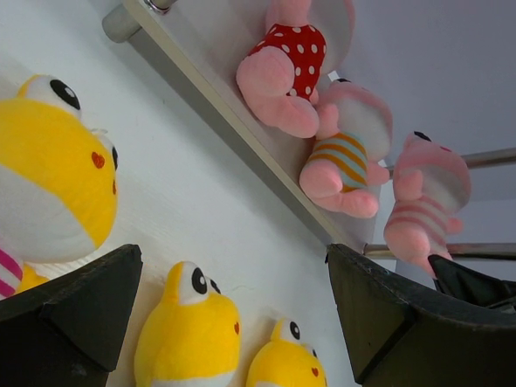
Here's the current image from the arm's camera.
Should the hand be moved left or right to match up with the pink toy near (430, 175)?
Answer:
Right
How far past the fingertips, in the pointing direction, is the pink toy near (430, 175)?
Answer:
About 22.7cm
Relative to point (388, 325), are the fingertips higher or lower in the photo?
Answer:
Higher
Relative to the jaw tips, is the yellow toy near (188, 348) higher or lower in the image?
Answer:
Lower
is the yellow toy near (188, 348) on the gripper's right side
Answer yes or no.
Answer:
No
